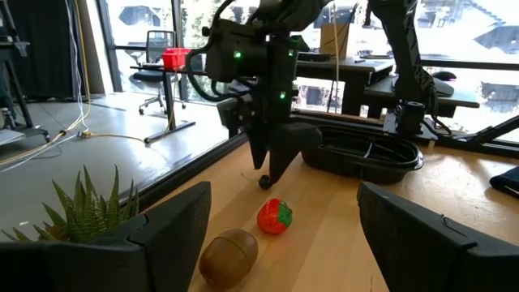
Query: From the wrist camera's view, if the gripper slides right, is it moving away from or toward the brown fruit seen at (228, 259)? Format: JSON
Result: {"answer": "away from"}
Query: A horizontal line sweeps down the photo from the top edge. Which of the red strawberry seen at (274, 215) or the brown fruit seen at (228, 259) does it touch first? Format: JSON
Result: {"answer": "the red strawberry"}
Query: Trimming the picture strip by strip from its bottom, does the brown fruit seen at (228, 259) survive longer than the red strawberry seen at (274, 215)? Format: JSON
Result: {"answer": "no"}
